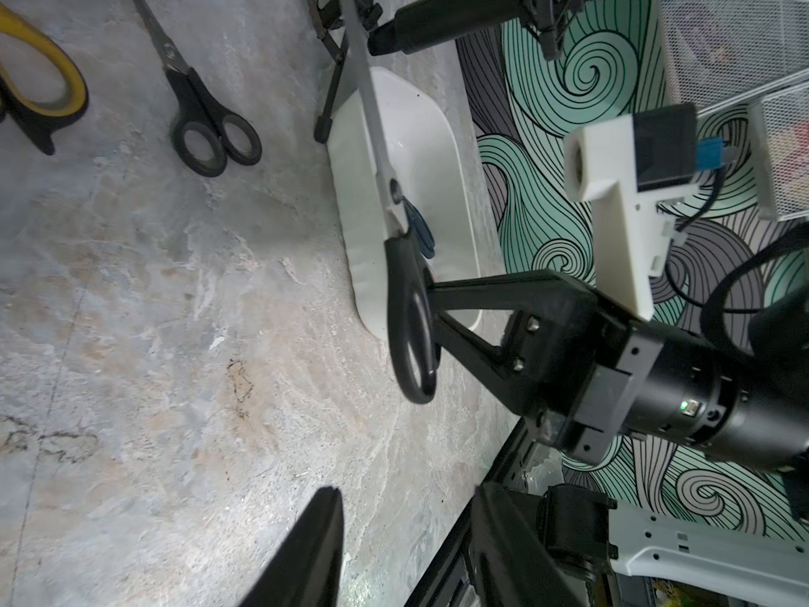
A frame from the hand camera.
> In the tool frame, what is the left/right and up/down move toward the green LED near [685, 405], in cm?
13.3 right, 2.5 down
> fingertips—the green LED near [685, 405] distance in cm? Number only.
15.0
